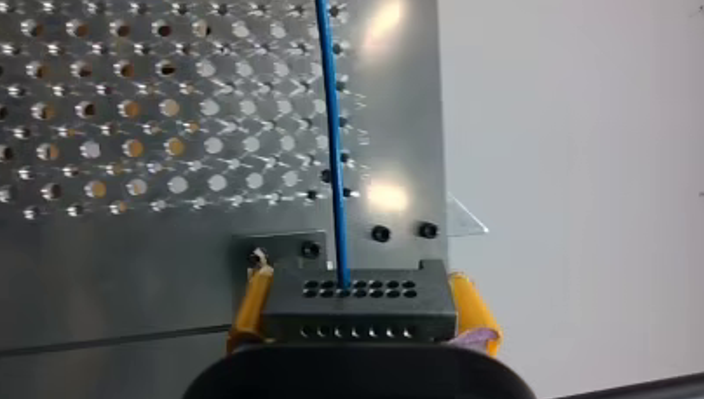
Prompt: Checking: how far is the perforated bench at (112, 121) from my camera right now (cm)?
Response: 26.9 centimetres.

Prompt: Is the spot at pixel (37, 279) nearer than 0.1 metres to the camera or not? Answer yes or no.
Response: No.

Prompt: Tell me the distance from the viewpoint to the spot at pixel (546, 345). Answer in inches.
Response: 14.5 inches.

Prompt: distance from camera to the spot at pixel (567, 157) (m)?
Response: 0.355 metres.

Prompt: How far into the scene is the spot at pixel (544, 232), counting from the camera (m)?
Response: 0.357 metres.

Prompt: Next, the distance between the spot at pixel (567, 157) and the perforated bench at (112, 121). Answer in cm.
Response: 28.1 centimetres.

